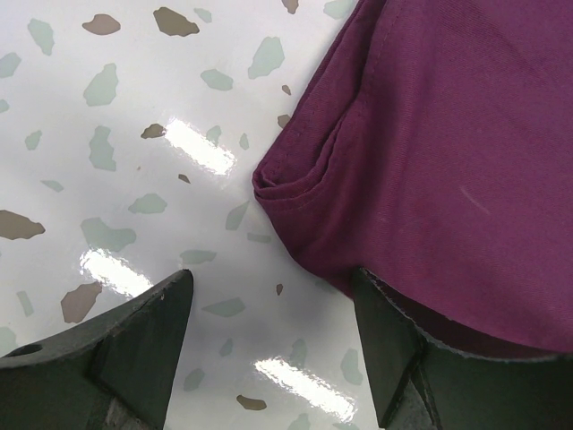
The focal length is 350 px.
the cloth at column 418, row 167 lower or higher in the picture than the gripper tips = higher
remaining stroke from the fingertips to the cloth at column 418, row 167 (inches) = 1.6
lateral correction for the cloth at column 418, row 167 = right
